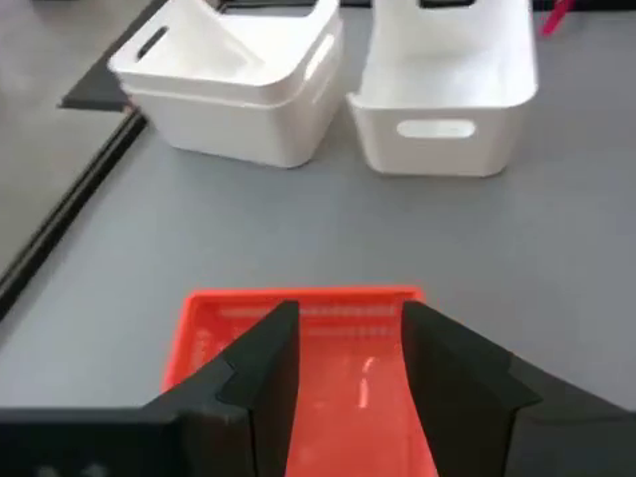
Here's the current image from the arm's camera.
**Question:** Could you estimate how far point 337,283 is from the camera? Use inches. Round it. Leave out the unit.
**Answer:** 14

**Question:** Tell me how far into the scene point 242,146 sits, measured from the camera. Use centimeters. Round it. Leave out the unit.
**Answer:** 42

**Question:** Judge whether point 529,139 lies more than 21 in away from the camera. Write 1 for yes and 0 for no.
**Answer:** 0

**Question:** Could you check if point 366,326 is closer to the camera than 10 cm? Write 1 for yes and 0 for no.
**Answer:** 0

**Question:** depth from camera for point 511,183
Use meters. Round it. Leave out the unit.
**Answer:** 0.37

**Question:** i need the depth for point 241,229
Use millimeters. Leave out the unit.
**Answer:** 398

